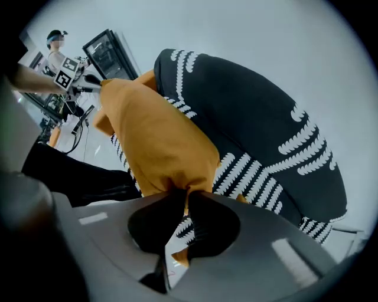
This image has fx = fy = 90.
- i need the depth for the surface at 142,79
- Depth: 17.8 in.
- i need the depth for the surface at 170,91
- Depth: 21.0 in.
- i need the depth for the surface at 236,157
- Depth: 16.5 in.
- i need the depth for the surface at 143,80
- Depth: 18.1 in.
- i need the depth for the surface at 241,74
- Depth: 9.1 in.
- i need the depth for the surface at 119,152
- Depth: 19.4 in.
